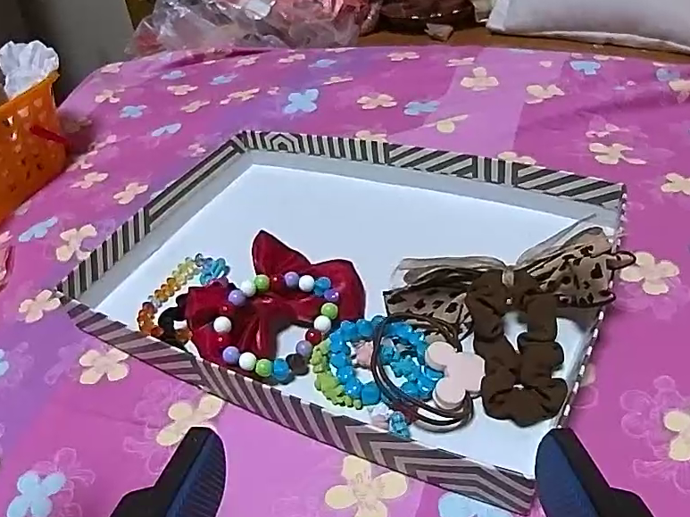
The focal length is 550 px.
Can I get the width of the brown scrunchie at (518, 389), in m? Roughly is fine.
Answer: 0.04 m
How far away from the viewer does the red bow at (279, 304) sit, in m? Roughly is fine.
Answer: 0.31 m
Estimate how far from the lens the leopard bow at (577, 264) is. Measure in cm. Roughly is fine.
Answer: 27 cm
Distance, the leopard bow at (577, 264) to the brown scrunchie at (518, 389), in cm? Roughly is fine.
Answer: 7 cm
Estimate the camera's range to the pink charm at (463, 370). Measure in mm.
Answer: 272 mm
